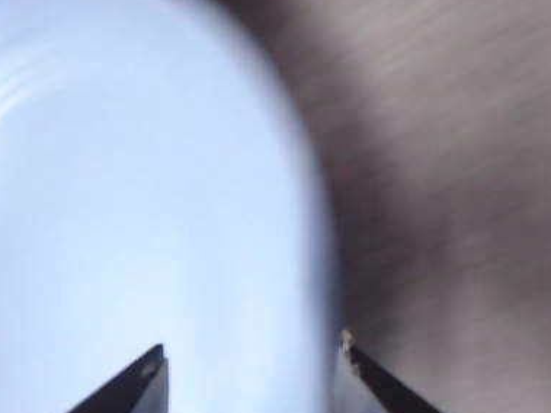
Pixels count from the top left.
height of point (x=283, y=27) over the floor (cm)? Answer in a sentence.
Its height is 0.0 cm.
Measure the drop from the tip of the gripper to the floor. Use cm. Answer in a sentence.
I'd estimate 5.1 cm.
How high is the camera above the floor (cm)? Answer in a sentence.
The camera is at 16.1 cm.
